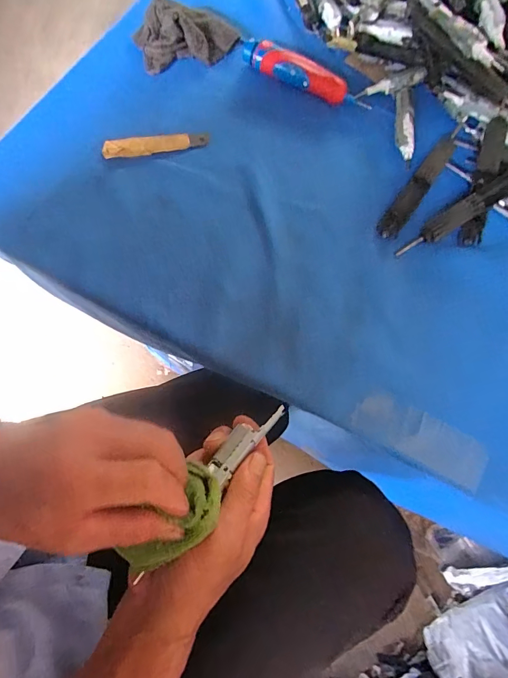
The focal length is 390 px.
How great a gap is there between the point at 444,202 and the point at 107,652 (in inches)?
18.73

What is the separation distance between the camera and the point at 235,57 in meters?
0.471

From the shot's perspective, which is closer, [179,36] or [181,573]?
[181,573]

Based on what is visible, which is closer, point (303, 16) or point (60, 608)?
point (60, 608)

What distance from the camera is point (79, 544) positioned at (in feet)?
0.748

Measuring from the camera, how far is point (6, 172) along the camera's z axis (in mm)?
402

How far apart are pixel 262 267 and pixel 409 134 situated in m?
0.224

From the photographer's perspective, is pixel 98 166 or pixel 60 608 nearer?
pixel 60 608

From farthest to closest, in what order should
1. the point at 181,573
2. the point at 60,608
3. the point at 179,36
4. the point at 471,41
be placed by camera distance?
the point at 179,36
the point at 471,41
the point at 60,608
the point at 181,573

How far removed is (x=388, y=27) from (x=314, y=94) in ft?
0.399

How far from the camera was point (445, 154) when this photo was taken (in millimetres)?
411

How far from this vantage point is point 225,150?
433 millimetres

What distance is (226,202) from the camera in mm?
414

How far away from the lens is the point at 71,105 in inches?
17.22

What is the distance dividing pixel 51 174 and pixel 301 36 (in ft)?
1.169

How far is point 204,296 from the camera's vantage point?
0.374 meters

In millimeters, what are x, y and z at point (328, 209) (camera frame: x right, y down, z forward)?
(78, -135, 407)

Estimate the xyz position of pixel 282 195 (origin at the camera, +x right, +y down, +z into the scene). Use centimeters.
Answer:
(3.0, -15.2, 41.5)

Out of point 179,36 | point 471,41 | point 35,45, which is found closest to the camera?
point 471,41

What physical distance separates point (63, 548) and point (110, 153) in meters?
0.375

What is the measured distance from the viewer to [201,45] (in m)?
0.467

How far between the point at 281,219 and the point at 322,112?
5.69 inches

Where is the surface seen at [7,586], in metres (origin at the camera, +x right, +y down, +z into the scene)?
(-0.188, 0.188, 0.297)
